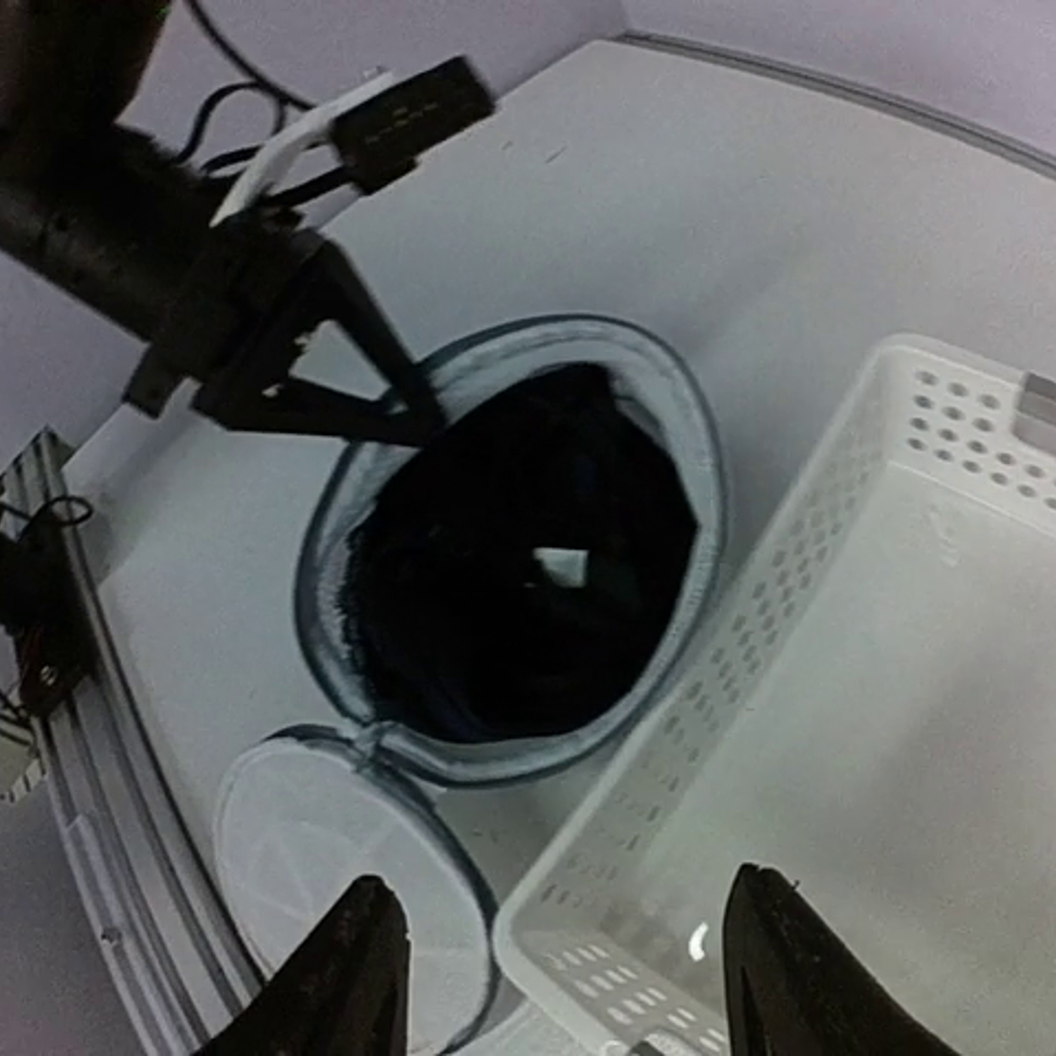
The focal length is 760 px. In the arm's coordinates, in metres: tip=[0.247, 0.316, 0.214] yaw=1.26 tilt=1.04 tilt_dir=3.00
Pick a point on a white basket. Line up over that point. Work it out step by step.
White basket: pixel (977, 698)
Spot straight below the gripper: (728, 935)
Offset right in the picture ≈ 0.119 m
Offset up in the picture ≈ 0.084 m
Picture right, in the arm's axes = (cos(yaw), sin(yaw)) = (cos(1.26), sin(1.26)) = (0.306, 0.952)
Picture up, in the arm's axes = (-sin(yaw), cos(yaw)) = (-0.952, 0.306)
Move = offset right × picture right + offset up × picture up = 0.119 × (0.306, 0.952) + 0.084 × (-0.952, 0.306) = (-0.044, 0.139) m
Goal = tip + move = (0.247, 0.316) + (-0.044, 0.139) = (0.203, 0.455) m
Length of the move = √((-0.044)² + 0.139²) = 0.146 m
Already lined up (within 0.02 m)? 0.146 ≥ 0.02, so no
